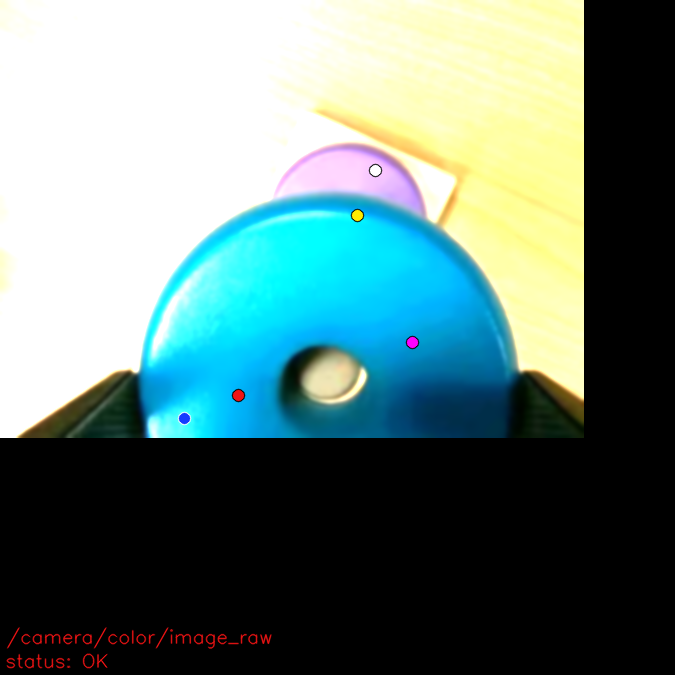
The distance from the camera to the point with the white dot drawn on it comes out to 9.4 inches.
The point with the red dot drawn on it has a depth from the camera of 3.4 inches.
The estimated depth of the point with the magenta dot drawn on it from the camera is 3.2 inches.
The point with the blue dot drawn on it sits 3.4 inches from the camera.
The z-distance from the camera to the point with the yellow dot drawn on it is 3.2 inches.
